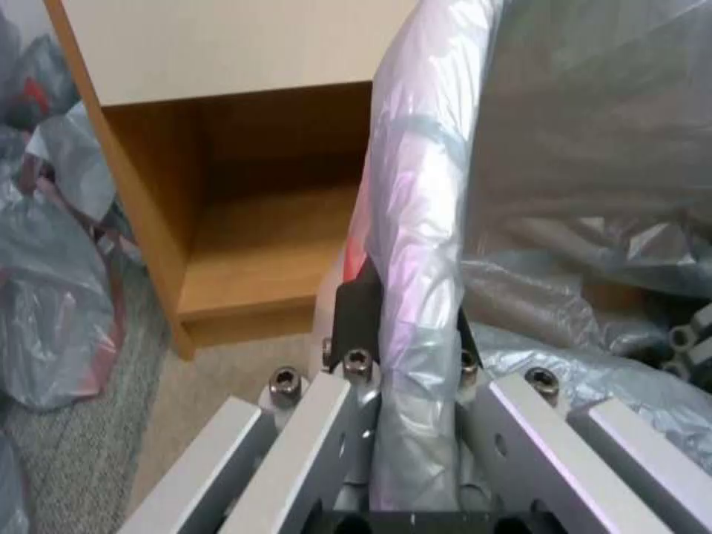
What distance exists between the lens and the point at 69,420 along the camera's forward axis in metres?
0.452

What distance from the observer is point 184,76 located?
12.50 inches

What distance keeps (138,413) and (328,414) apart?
48.0cm

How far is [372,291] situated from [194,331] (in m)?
0.435

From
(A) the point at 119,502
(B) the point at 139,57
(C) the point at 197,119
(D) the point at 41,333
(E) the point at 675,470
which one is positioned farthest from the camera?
(C) the point at 197,119

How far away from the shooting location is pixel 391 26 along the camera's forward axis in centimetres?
32.4

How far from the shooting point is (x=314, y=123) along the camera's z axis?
2.164 ft

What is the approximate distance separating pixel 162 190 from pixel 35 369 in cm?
23.9

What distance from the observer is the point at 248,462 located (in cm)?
8.3

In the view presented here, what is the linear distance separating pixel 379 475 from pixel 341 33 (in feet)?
0.981

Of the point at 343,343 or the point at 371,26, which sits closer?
the point at 343,343

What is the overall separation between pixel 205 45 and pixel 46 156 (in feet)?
1.349

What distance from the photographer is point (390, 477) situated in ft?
0.300

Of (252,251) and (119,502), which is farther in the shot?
(252,251)

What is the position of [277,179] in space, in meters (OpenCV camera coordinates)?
(-0.138, -0.116, 0.637)

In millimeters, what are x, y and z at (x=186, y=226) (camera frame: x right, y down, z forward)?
(-241, -44, 514)

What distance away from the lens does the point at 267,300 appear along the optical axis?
474 mm

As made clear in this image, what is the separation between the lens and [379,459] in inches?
3.75

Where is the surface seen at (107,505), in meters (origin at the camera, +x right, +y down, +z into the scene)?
(-0.275, 0.198, 0.399)

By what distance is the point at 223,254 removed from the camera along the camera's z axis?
524 mm

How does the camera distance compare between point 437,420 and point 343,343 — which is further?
point 343,343

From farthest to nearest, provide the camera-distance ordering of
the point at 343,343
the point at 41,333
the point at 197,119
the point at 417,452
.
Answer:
1. the point at 197,119
2. the point at 41,333
3. the point at 343,343
4. the point at 417,452

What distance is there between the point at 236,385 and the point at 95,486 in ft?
0.561
